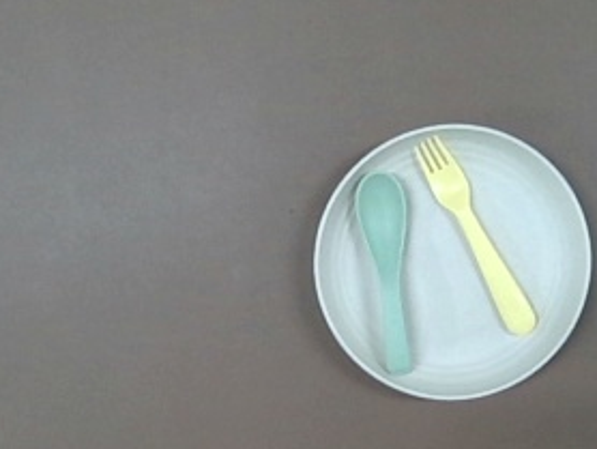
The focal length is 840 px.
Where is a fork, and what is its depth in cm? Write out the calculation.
Pixel: (443, 172)
Edge pixels: (426, 138), (524, 334)
Apparent size = sqrt((524 - 426)^2 + (334 - 138)^2) = 219 px
Physical size: about 16.2 cm
Distance from the camera = focal length * physical size / apparent size = 840 * 16.2 / 219 = 62.1 cm
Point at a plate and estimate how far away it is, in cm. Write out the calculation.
Pixel: (467, 359)
Edge pixels: (314, 262), (589, 262)
Apparent size = 589 - 314 = 275 px
Physical size: about 20.2 cm
Distance from the camera = focal length * physical size / apparent size = 840 * 20.2 / 275 = 61.7 cm
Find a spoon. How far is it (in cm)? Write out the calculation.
Pixel: (381, 200)
Edge pixels: (375, 175), (412, 369)
Apparent size = sqrt((412 - 375)^2 + (369 - 175)^2) = 197 px
Physical size: about 14.6 cm
Distance from the camera = focal length * physical size / apparent size = 840 * 14.6 / 197 = 62.3 cm
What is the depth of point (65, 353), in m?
0.65
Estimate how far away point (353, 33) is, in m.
0.61
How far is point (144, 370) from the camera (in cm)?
64.5
